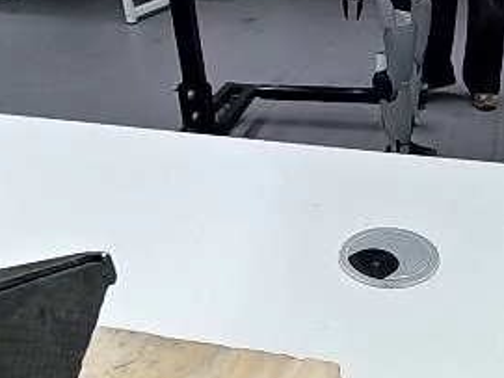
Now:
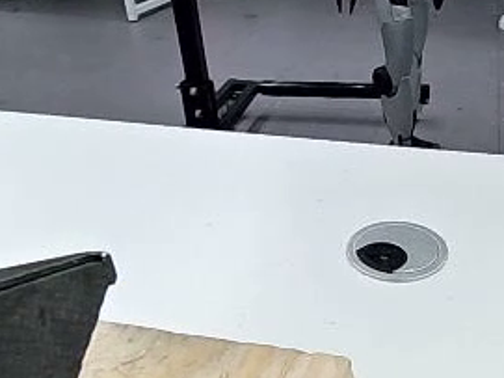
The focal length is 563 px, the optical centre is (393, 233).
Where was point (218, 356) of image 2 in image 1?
[209, 361]
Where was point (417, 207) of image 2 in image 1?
[411, 214]
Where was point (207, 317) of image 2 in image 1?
[199, 322]
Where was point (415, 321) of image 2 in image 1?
[405, 327]
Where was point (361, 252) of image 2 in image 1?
[353, 258]
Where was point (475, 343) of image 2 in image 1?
[464, 350]
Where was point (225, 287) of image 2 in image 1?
[218, 292]
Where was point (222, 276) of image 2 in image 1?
[215, 281]
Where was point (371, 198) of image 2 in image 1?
[364, 204]
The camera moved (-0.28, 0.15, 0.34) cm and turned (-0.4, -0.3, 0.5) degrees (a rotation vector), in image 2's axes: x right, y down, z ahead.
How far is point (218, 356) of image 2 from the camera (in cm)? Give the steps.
Match in image 1: (209, 361)
Lens distortion: small
Corrected for the turn = (209, 361) rotated by (0.4, 0.3, -0.5) degrees = (214, 358)
Parallax in x = 214 - 218 = -4 px, too small to triangulate
Depth ≈ 22.4 cm
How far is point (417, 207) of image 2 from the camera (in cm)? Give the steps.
Match in image 1: (411, 214)
Lens distortion: small
Corrected for the turn = (411, 214) rotated by (0.4, 0.3, -0.5) degrees = (414, 210)
Parallax in x = 414 - 417 = -3 px, too small to triangulate
Depth ≈ 36.7 cm
